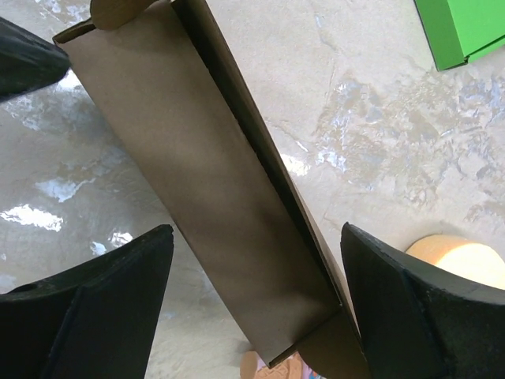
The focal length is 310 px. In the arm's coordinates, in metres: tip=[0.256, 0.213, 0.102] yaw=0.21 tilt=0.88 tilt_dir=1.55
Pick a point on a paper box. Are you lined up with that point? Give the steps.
Paper box: pixel (463, 29)
Where the gripper would land if lowered straight down: (255, 231)
Offset right in the image ≈ 0.193 m
Offset up in the image ≈ 0.152 m
Image right, in the arm's axes = (cos(yaw), sin(yaw)) = (cos(0.21), sin(0.21)) = (0.978, 0.208)
Image up, in the arm's axes = (-sin(yaw), cos(yaw)) = (-0.208, 0.978)
Move = offset right × image right + offset up × image up = 0.193 × (0.978, 0.208) + 0.152 × (-0.208, 0.978) = (0.157, 0.189) m
Target = tip + move = (0.256, 0.213) + (0.157, 0.189) = (0.413, 0.402) m
Length of the move = √(0.157² + 0.189²) = 0.246 m
Lined up (within 0.02 m)? 0.246 ≥ 0.02, so no
